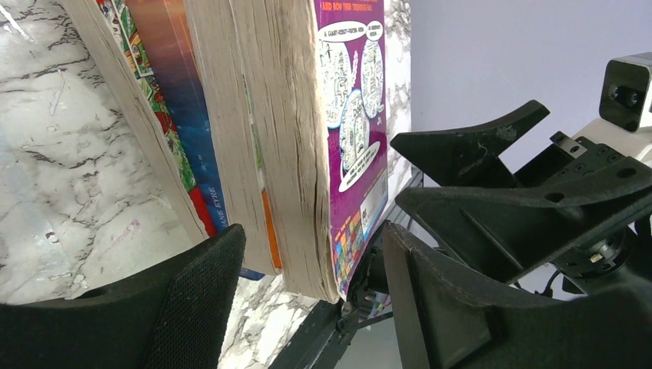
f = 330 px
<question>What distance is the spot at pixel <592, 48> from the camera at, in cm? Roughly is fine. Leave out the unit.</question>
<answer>51</answer>
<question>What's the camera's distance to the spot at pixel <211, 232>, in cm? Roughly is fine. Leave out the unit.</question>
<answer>21</answer>
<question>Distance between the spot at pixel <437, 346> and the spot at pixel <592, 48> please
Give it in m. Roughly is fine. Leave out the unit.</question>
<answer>0.63</answer>
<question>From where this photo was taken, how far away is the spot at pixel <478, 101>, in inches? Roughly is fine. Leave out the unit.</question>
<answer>24</answer>
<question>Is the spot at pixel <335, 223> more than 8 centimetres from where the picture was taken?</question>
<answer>Yes</answer>
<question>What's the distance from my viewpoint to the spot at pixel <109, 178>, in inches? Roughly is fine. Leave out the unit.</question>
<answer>7</answer>
